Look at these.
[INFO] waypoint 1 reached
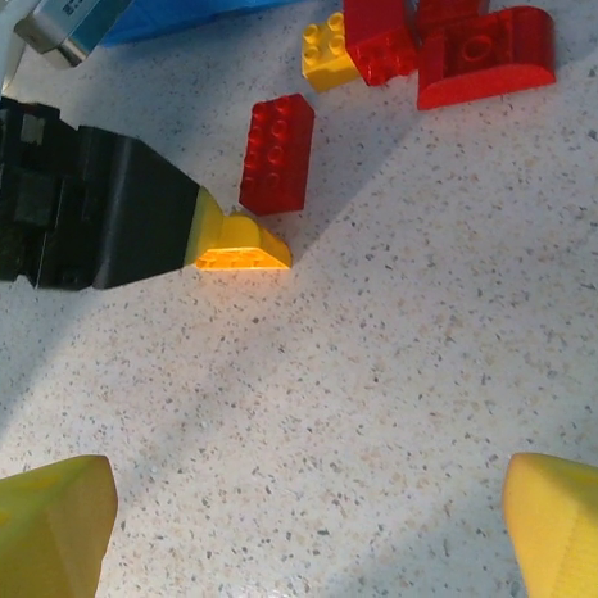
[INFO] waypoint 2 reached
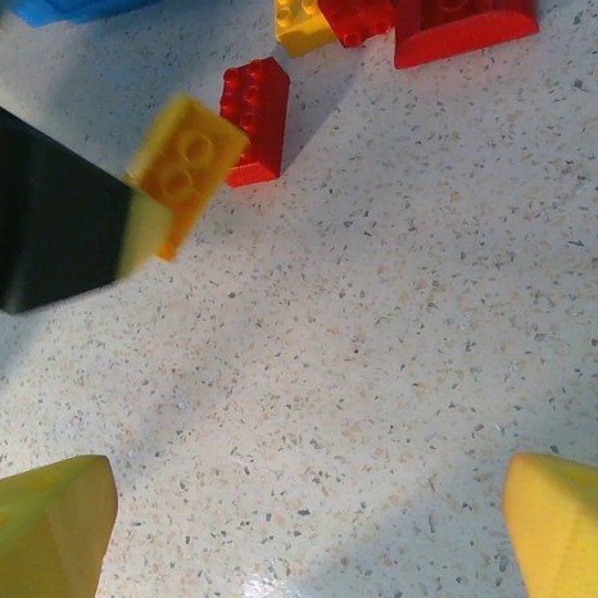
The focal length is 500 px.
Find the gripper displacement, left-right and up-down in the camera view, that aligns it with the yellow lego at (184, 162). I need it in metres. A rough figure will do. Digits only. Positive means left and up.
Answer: (0.05, 0.03)
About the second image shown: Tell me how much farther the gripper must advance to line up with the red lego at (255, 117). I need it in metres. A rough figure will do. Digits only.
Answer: 0.20
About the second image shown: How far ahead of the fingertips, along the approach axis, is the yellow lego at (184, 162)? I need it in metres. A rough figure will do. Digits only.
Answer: 0.13
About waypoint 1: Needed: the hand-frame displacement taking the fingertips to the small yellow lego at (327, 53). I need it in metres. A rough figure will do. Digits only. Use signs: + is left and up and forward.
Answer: (-0.01, 0.07, 0.24)
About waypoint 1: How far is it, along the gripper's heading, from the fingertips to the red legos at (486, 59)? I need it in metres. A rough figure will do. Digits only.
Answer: 0.18
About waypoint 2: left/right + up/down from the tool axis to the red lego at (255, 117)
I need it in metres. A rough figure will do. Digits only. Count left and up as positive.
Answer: (0.03, 0.04)
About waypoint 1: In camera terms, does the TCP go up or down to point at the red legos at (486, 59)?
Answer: up
